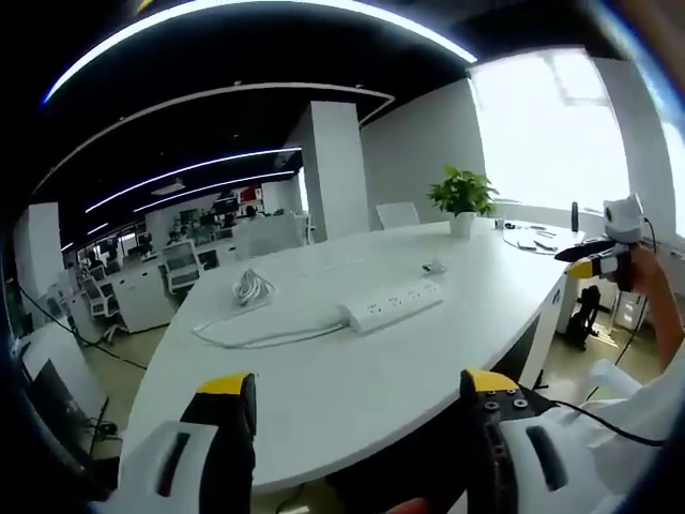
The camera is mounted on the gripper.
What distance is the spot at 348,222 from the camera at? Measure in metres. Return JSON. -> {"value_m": 3.19}
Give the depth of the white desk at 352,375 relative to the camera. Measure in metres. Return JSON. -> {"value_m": 0.28}
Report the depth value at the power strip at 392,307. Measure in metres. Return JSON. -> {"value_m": 0.41}
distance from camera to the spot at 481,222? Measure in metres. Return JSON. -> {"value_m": 1.52}
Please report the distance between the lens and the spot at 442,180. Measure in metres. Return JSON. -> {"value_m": 2.67}
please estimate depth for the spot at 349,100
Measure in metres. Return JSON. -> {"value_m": 2.76}
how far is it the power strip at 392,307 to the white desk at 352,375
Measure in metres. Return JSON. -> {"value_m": 0.16}
